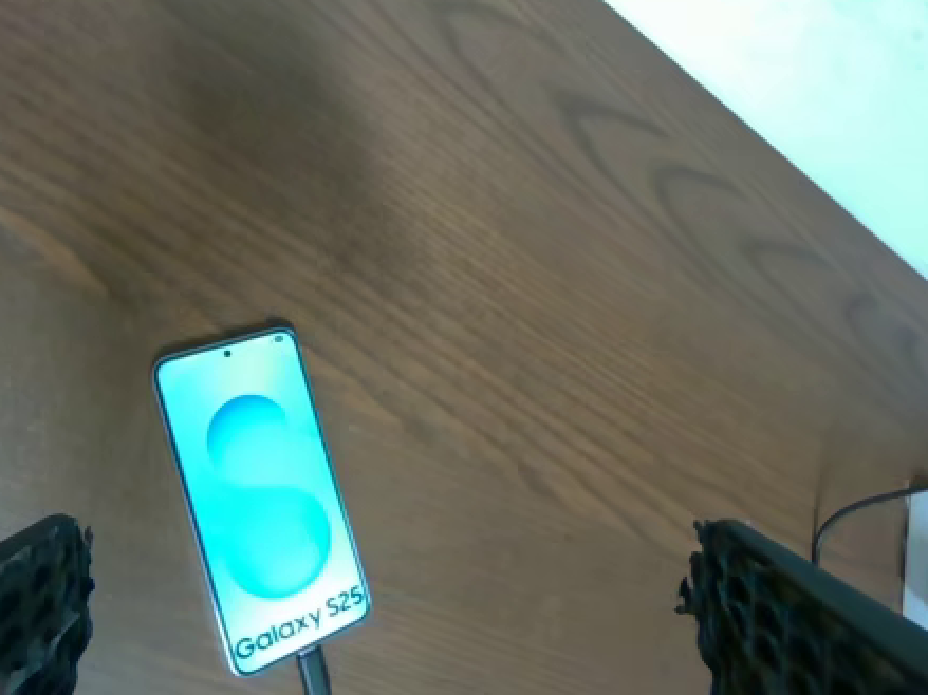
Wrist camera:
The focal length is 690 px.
TCP to the phone at (235,391) along tool axis:
197 mm
lateral correction for the phone at (235,391):
left
